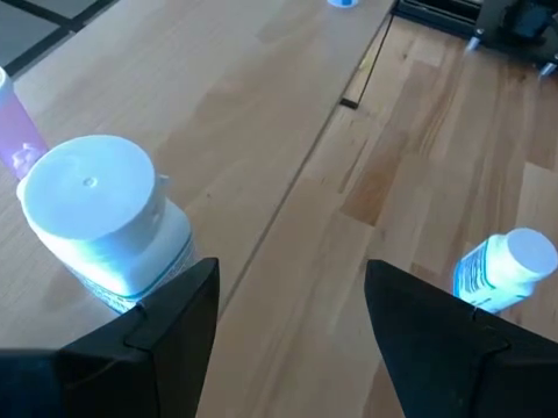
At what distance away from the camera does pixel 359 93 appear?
487 mm

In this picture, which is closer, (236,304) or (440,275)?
(236,304)

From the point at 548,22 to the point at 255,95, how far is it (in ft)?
1.622

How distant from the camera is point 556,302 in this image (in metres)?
0.360

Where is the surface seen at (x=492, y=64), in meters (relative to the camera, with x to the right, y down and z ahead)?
(0.304, -0.207, 0.546)

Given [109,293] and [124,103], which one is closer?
[109,293]

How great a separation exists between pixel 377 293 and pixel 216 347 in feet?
0.800

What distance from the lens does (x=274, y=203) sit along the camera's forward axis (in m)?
0.212

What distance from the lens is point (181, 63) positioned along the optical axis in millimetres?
266

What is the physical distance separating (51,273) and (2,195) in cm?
5.9

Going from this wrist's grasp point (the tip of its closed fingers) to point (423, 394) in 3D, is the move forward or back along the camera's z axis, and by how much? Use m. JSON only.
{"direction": "back", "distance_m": 0.031}

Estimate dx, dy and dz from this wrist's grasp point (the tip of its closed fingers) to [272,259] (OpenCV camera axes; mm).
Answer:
(-12, 28, 247)

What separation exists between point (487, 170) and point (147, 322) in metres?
0.461

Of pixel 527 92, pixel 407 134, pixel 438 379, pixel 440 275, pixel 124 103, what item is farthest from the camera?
pixel 527 92

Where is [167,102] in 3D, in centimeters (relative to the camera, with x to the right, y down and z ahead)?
(-7.3, -7.0, 24.5)

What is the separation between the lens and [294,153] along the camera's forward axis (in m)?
0.232

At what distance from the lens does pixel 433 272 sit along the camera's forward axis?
14.35 inches

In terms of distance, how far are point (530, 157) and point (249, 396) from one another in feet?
1.372

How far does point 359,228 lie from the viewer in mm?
383

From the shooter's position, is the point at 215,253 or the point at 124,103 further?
the point at 124,103

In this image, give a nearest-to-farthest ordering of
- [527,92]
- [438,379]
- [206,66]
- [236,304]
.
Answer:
1. [438,379]
2. [206,66]
3. [236,304]
4. [527,92]

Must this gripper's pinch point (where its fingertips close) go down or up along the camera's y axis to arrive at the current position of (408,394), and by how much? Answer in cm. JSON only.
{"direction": "down", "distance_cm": 2.1}

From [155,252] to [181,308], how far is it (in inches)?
2.14

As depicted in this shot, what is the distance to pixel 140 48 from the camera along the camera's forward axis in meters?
0.271

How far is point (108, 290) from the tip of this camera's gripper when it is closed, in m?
0.066

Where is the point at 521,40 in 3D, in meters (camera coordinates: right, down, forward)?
(0.343, -0.240, 0.543)

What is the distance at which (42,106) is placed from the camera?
0.768ft
